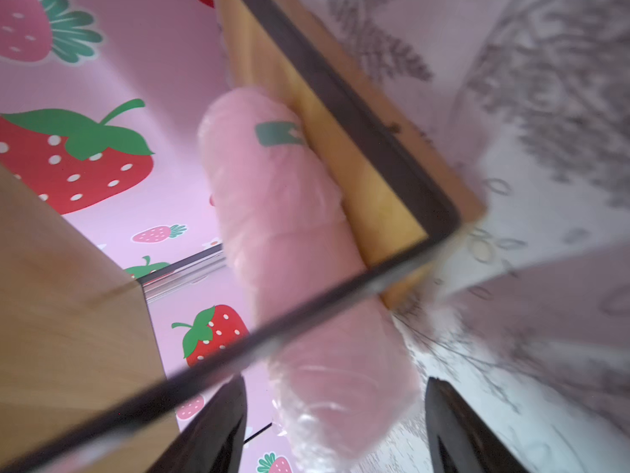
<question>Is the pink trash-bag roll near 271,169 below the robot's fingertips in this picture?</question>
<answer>No.</answer>
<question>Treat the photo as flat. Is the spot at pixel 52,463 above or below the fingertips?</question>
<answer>The spot at pixel 52,463 appears below the fingertips in the photo.</answer>
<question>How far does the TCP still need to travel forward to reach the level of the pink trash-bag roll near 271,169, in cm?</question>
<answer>Something like 4.4 cm.</answer>
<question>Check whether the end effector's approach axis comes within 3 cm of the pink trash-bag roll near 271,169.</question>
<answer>No</answer>
